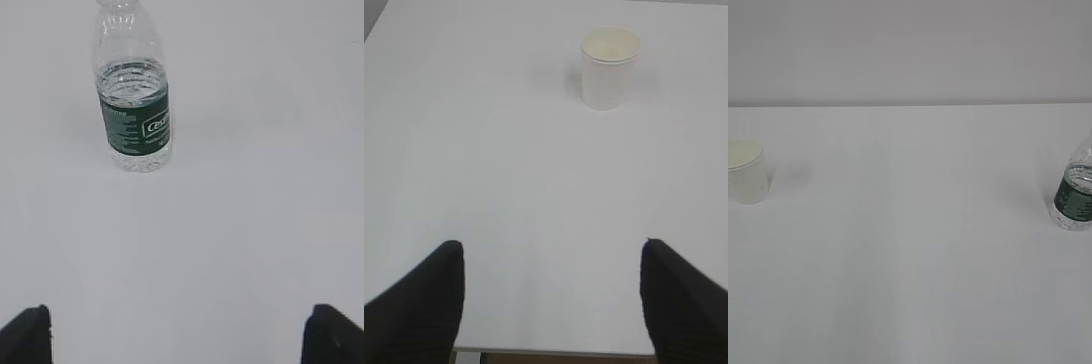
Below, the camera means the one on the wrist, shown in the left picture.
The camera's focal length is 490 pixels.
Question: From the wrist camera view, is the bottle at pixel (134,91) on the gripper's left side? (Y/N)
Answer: Y

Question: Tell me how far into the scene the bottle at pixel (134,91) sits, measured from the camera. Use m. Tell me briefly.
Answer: Maybe 0.388m.

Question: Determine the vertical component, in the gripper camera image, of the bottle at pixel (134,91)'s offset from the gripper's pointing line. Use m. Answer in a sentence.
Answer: It's 0.006m up.

